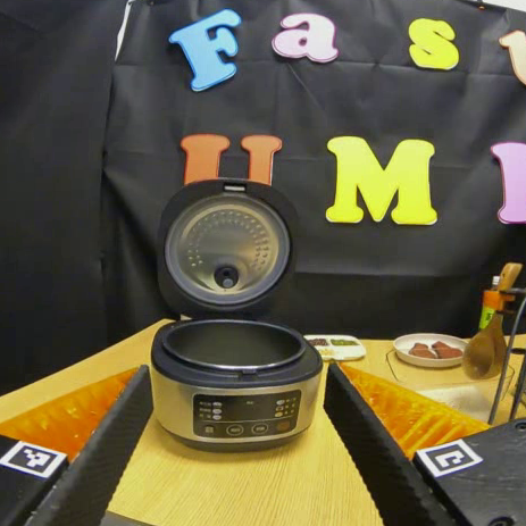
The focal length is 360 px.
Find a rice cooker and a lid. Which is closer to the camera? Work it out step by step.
Rice cooker: at (203, 367), depth ≈ 37.6 cm
Lid: at (230, 217), depth ≈ 52.1 cm
Comparison: 37.6 < 52.1
Answer: rice cooker
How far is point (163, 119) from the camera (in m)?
1.166
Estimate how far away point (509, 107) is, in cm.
92.1
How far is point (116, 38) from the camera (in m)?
1.161
